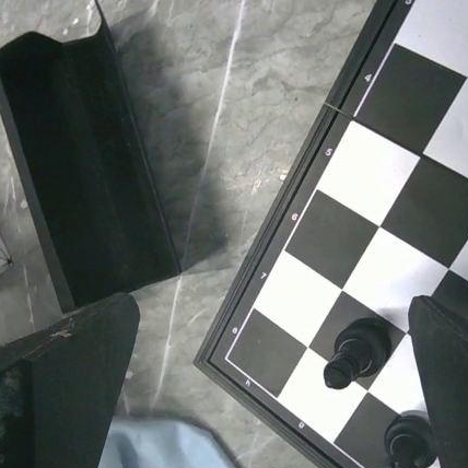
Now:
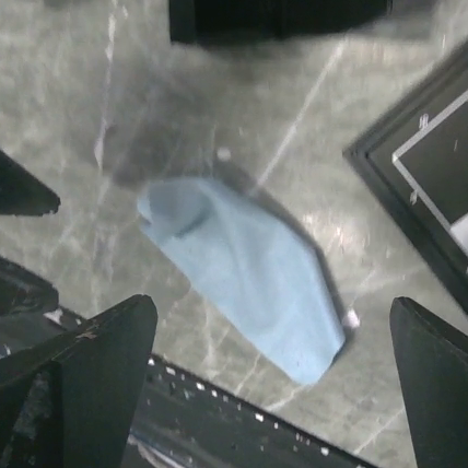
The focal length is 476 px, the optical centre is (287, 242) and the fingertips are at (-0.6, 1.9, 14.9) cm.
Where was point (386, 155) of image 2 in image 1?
[221, 357]
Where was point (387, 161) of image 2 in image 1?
[222, 361]
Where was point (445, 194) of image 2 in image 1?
[265, 375]
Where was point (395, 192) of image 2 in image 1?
[234, 382]
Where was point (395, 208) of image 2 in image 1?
[238, 393]
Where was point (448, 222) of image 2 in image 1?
[274, 395]
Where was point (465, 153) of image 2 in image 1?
[266, 343]
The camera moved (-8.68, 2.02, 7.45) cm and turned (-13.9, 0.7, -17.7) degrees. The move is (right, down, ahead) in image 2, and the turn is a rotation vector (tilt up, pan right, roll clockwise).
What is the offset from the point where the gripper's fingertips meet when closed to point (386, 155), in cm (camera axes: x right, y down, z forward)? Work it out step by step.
In image 1: (221, 357)
Lens distortion: small
With the camera's turn undone = (221, 357) rotated by (13.9, -0.7, 17.7) degrees = (203, 216)
Disparity in x = 203 - 386 = -183 px
Pixels from centre = 203 - 287 = -84 px
Depth = (focal length · move right - pixels from centre · move ahead) / disparity = (476 · (-8.68) - (-84) · 7.45) / (-183) = (-4131.68 - (-625.8)) / (-183) = -3505.88 / (-183) = 19.2 cm
Right of the camera = (x - centre x) · depth / focal length = (386 - 287) · 19.2 / 476 = 4.0 cm
Down from the camera = (y - centre y) · depth / focal length = (155 - 242) · 19.2 / 476 = -3.5 cm
From the fingertips = (right, down, depth) - fingertips = (4.0, -3.5, 19.2) - (-0.6, 1.9, 14.9) = (4.6, -5.4, 4.3) cm
If I closed now, would that point be between the fingertips? no
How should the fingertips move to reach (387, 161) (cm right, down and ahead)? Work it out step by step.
In image 1: (222, 361)
Lens distortion: small
With the camera's turn undone = (222, 361) rotated by (13.9, -0.7, 17.7) degrees = (203, 220)
Disparity in x = 203 - 387 = -184 px
Pixels from centre = 203 - 287 = -84 px
Depth = (focal length · move right - pixels from centre · move ahead) / disparity = (476 · (-8.68) - (-84) · 7.45) / (-184) = (-4131.68 - (-625.8)) / (-184) = -3505.88 / (-184) = 19.1 cm
Right of the camera = (x - centre x) · depth / focal length = (387 - 287) · 19.1 / 476 = 4.0 cm
Down from the camera = (y - centre y) · depth / focal length = (161 - 242) · 19.1 / 476 = -3.3 cm
From the fingertips = (right, down, depth) - fingertips = (4.0, -3.3, 19.1) - (-0.6, 1.9, 14.9) = (4.6, -5.2, 4.2) cm
If I closed now, would that point be between the fingertips? no
